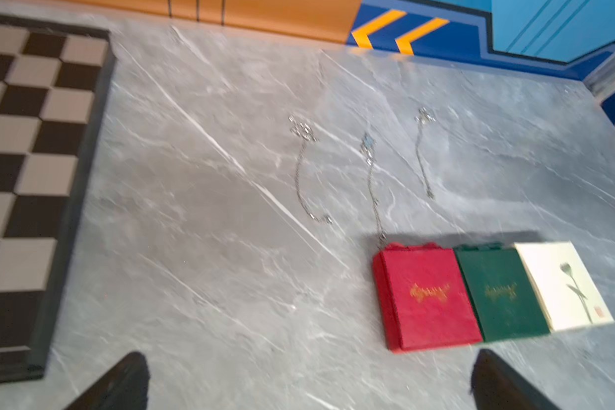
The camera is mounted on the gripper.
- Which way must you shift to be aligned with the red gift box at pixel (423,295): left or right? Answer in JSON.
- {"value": "right"}
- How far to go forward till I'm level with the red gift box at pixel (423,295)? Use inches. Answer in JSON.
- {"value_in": 6.9}
